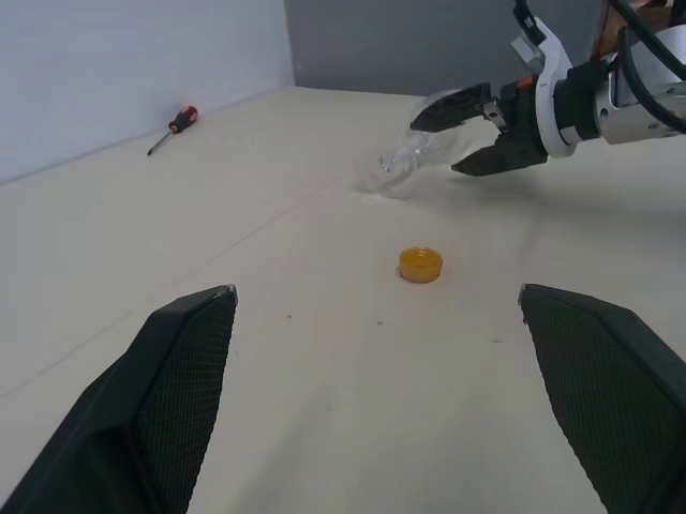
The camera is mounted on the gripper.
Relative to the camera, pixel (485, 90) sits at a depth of 32.3cm.
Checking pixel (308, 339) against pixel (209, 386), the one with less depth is pixel (209, 386).
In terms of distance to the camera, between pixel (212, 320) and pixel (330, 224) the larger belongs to pixel (330, 224).
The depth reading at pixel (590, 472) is 7.7cm.
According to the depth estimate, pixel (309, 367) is 24.4cm from the camera.
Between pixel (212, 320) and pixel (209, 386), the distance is 1.3cm.
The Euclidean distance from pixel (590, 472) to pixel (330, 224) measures 32.6cm.
